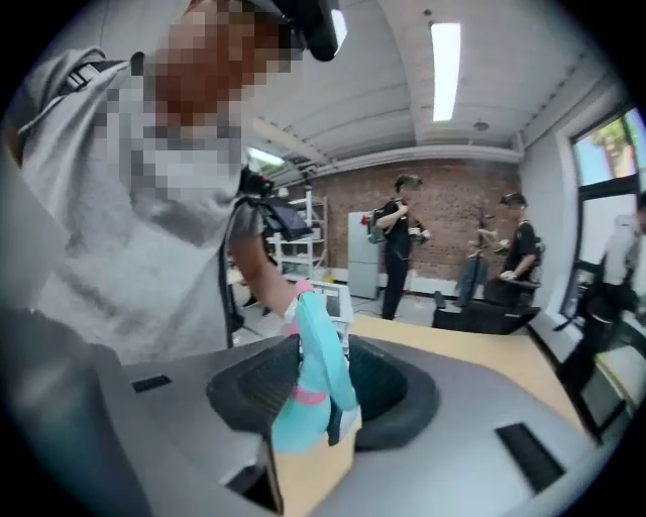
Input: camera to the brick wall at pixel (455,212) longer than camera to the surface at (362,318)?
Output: yep
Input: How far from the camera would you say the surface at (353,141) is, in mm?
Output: The camera is 2065 millimetres from the surface at (353,141).
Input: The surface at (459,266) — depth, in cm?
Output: The camera is 203.3 centimetres from the surface at (459,266).
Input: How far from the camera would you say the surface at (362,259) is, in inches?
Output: 91.2 inches or so.
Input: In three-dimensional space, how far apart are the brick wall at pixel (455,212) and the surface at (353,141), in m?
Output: 1.975 metres or so.
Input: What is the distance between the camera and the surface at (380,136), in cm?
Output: Roughly 189.7 centimetres from the viewpoint.
